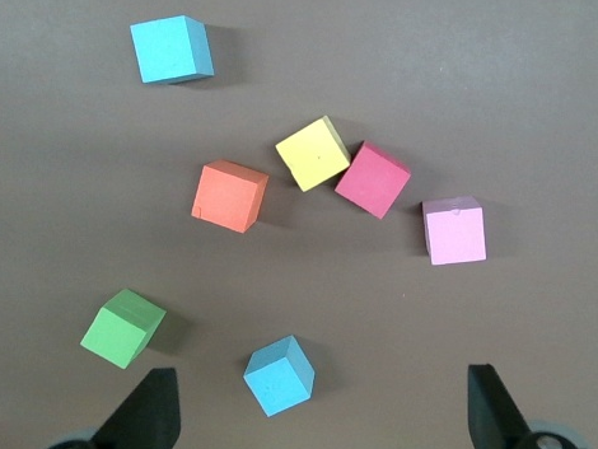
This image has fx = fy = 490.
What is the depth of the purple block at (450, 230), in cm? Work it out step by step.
True size ≈ 6.1 cm
Edges: (425, 233), (482, 227)
Size in the image = √((482 - 425)² + (233 - 227)²) = 57 px
Depth = focal length × true size / size in the image = 490 × 6.1 / 57 = 52.4 cm
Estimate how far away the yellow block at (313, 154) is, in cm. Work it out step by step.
True size ≈ 6.1 cm
Edges: (290, 168), (340, 139)
Size in the image = √((340 - 290)² + (168 - 139)²) = 58 px
Depth = focal length × true size / size in the image = 490 × 6.1 / 58 = 51.5 cm
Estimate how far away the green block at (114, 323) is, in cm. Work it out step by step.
True size ≈ 6.5 cm
Edges: (97, 313), (147, 342)
Size in the image = √((147 - 97)² + (342 - 313)²) = 58 px
Depth = focal length × true size / size in the image = 490 × 6.5 / 58 = 54.9 cm
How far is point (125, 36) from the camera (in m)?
0.56
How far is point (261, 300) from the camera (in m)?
0.62
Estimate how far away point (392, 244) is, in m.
0.60
